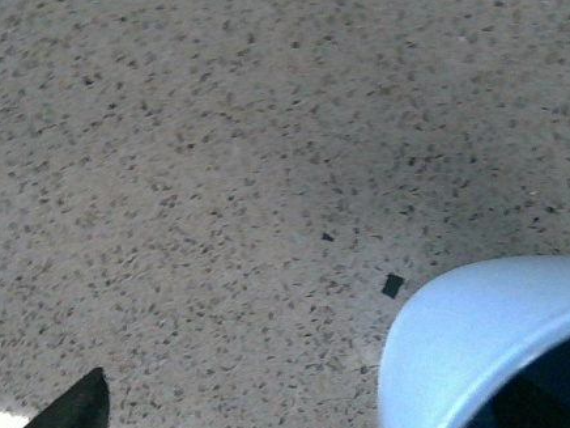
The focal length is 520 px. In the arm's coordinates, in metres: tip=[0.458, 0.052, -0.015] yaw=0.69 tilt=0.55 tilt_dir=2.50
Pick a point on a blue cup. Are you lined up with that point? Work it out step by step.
Blue cup: pixel (443, 363)
Where the gripper would land: (301, 345)
Offset right in the picture ≈ 0.024 m
Offset up in the picture ≈ 0.007 m (measured parallel to the ground, though from here the point appears below the landing spot)
Picture right, in the arm's axes = (cos(yaw), sin(yaw)) = (cos(0.69), sin(0.69)) = (0.771, 0.637)
Picture up, in the arm's axes = (-sin(yaw), cos(yaw)) = (-0.637, 0.771)
Move = offset right × picture right + offset up × picture up = 0.024 × (0.771, 0.637) + 0.007 × (-0.637, 0.771) = (0.014, 0.021) m
New position = tip + move = (0.458, 0.052) + (0.014, 0.021) = (0.472, 0.073) m
Distance to move = √(0.014² + 0.021²) = 0.025 m
Lined up (within 0.02 m)? 0.025 ≥ 0.02, so no
